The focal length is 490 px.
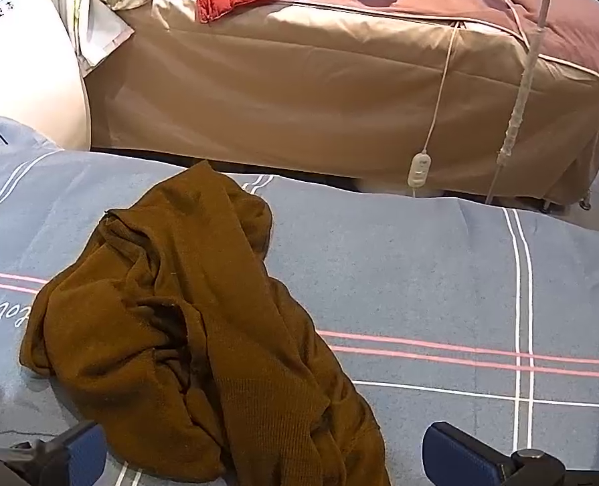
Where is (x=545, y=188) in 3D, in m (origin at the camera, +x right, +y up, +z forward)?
(0.725, 0.174, 1.315)

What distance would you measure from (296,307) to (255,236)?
3.63 inches

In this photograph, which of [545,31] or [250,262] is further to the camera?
[545,31]

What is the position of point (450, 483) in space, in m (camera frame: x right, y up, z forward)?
(0.037, -0.057, 0.103)

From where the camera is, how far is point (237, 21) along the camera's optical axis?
1057mm

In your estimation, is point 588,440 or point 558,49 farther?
point 558,49

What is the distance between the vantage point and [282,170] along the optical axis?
4.525 feet

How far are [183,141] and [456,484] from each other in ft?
4.32

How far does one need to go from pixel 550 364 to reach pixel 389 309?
0.519ft

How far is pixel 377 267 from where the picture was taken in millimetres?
459

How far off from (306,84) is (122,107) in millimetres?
515

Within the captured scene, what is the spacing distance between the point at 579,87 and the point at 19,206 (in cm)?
118.7

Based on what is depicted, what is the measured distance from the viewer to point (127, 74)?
3.919ft

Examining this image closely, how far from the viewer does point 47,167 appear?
1.811 ft

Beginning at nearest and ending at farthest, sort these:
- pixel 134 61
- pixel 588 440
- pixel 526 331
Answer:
pixel 588 440
pixel 526 331
pixel 134 61

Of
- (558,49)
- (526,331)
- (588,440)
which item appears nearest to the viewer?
(588,440)

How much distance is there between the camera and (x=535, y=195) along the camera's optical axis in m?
1.34

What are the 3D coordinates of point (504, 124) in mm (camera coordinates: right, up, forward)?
(512, 304, 1129)

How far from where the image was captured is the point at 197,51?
1.12 m

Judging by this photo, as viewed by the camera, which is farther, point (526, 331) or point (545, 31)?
point (545, 31)

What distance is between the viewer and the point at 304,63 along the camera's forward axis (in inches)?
43.63

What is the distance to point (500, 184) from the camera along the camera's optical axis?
1.28 meters

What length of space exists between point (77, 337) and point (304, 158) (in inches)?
40.47
